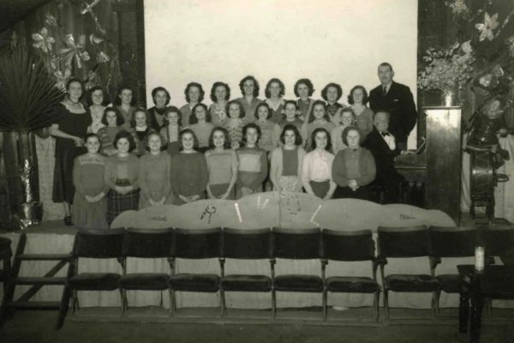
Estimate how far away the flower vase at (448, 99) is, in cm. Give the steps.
Edge pixels: (448, 89), (448, 107)
True span ≈ 16.4 cm
Span in the image = 107 - 89 = 18 px
Focal length ≈ 540 px
Depth = focal length · true span / span in the image = 540 · 16.4 / 18 = 492.0 cm
